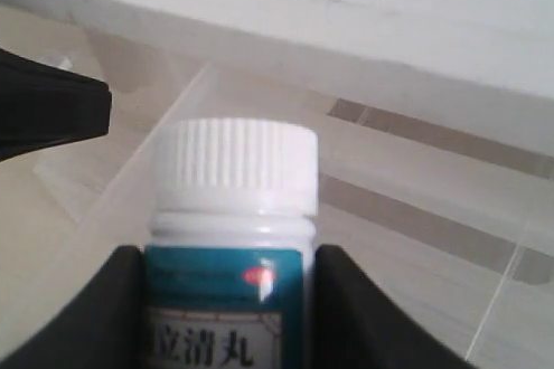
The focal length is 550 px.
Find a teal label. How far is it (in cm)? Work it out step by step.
Pixel: (223, 343)
Opposite edges: (143, 338), (302, 338)
Size in the image = 302 − 143 = 159 px
Actual size ≈ 2.9 cm
Depth = focal length × actual size / size in the image = 550 × 2.9 / 159 = 10.0 cm
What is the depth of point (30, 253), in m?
0.445
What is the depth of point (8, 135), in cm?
23.1
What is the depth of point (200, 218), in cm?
10.1
